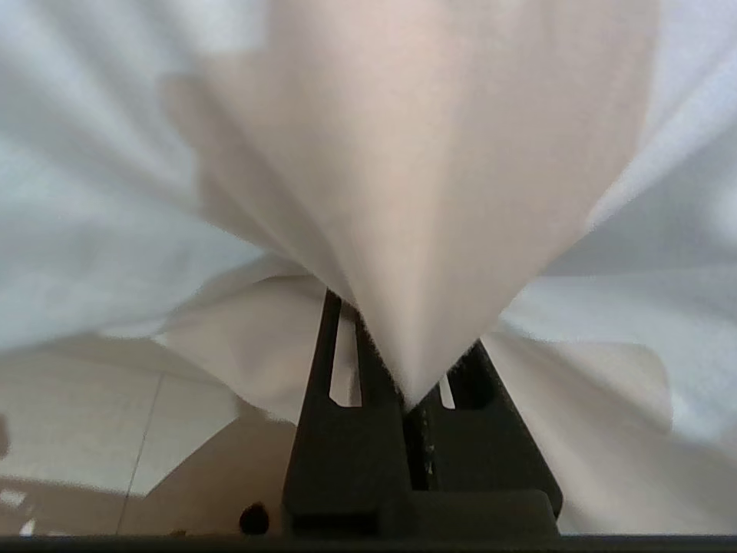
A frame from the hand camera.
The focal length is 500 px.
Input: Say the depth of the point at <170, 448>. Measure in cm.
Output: 59.0 cm.
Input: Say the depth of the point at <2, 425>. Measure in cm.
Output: 61.0 cm.
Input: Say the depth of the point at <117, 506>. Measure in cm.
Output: 57.6 cm.
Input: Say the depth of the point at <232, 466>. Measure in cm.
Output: 58.5 cm.
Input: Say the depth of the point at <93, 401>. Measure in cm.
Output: 60.9 cm.
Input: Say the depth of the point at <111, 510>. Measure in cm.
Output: 57.6 cm.
